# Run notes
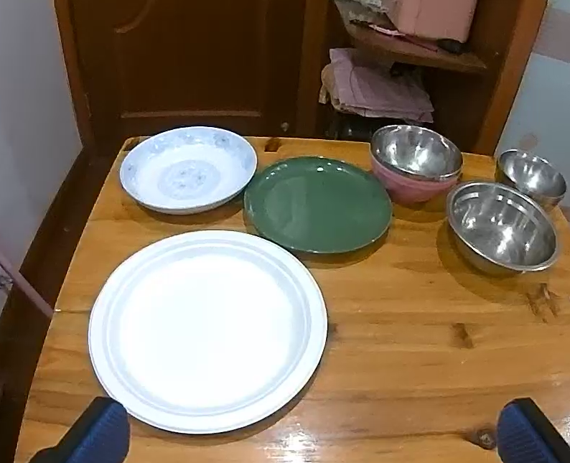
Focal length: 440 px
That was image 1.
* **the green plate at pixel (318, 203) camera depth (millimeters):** 548
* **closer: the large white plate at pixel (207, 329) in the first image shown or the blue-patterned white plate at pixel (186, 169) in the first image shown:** large white plate
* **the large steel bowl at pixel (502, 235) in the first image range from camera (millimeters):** 519
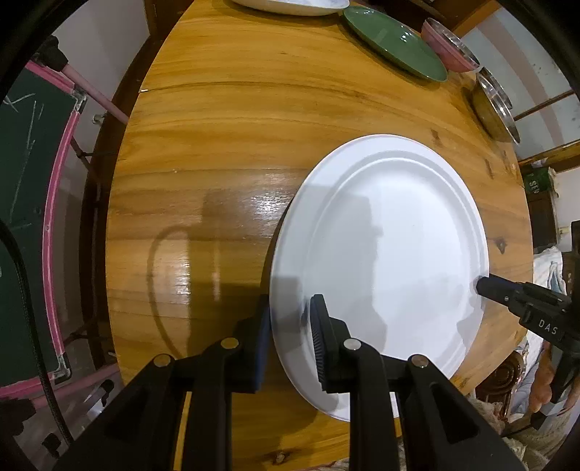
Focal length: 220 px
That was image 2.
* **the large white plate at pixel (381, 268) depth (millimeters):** 150
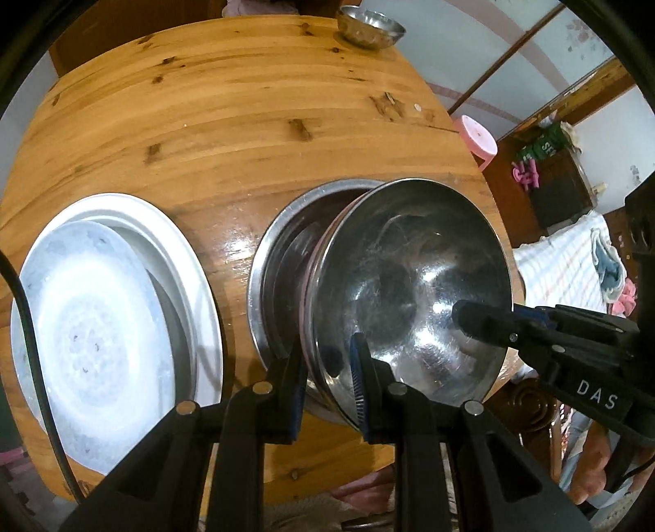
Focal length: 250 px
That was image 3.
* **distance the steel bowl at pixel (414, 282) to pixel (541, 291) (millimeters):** 686
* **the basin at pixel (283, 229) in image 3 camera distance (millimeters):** 139
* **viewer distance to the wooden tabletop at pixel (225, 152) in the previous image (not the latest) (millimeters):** 136
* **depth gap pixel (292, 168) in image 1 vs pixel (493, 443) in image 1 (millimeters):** 243
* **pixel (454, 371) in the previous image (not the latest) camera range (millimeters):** 152
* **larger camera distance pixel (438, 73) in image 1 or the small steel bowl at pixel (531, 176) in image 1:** pixel (438, 73) in image 1
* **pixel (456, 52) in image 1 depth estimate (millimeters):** 905
